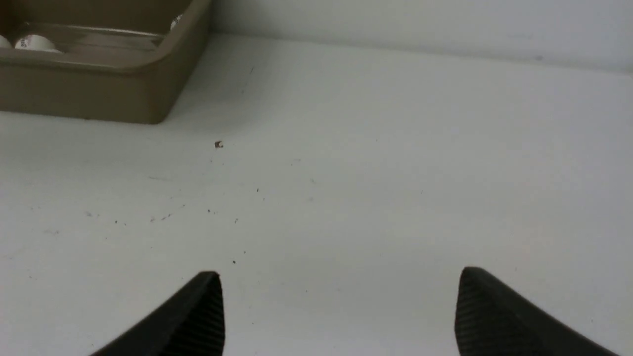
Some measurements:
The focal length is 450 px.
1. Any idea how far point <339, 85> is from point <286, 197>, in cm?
18.3 centimeters.
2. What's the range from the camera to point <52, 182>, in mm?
395 millimeters.
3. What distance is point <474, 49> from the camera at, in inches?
22.6 inches.
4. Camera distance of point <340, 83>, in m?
0.521 meters.
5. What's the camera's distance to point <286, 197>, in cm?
39.6 centimeters.
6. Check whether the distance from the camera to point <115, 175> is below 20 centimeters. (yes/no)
No.
